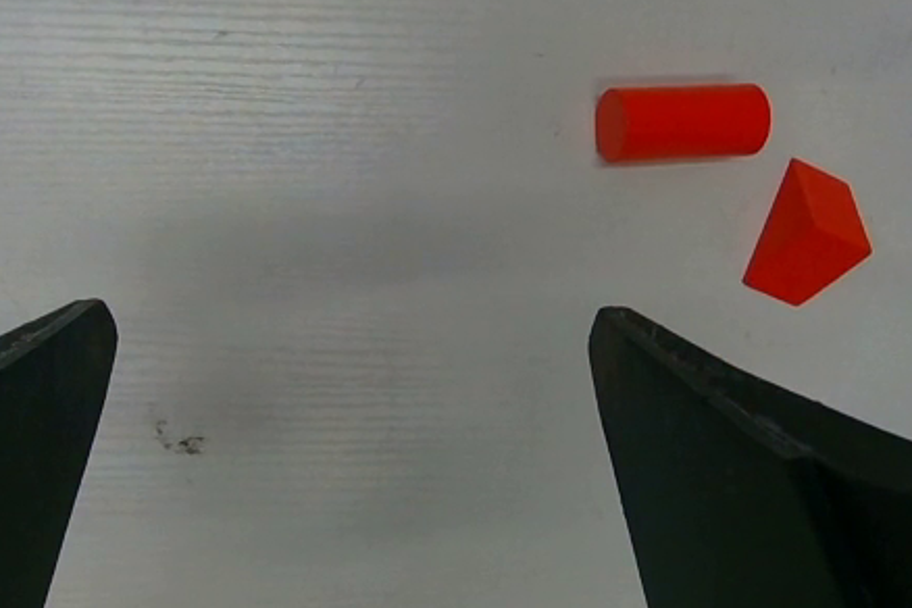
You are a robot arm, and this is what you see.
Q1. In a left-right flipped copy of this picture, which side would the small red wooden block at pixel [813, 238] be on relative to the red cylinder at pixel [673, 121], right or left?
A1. Left

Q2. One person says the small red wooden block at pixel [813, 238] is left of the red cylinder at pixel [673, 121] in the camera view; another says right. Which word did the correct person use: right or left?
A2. Right

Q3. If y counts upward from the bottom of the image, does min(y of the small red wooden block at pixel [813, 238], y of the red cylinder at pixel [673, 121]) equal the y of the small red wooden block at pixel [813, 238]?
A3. Yes

